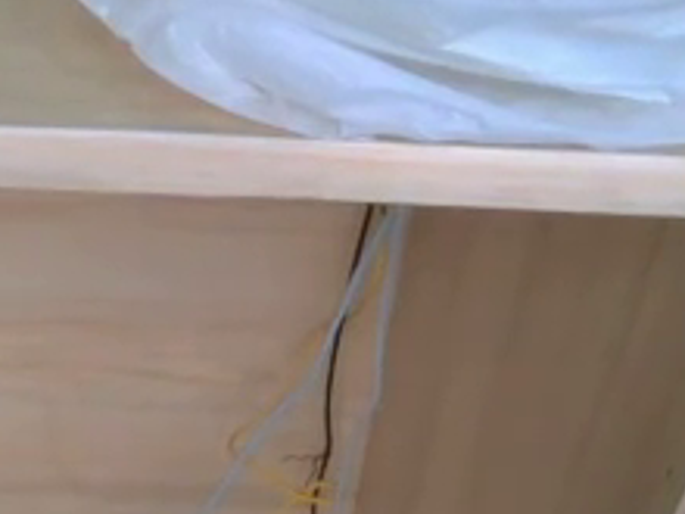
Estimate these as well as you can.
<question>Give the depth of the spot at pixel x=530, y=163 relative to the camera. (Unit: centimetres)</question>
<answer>Depth: 28.5 cm.</answer>
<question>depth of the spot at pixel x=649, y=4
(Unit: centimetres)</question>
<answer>Maybe 25.4 cm.</answer>
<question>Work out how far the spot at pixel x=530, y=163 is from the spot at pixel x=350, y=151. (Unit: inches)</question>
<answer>Around 2.0 in.</answer>
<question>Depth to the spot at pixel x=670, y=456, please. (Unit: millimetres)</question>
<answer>I'd say 399 mm.</answer>
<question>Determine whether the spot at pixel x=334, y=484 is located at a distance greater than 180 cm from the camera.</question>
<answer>no</answer>
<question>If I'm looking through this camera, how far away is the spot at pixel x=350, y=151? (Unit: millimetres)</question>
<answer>Approximately 278 mm.</answer>
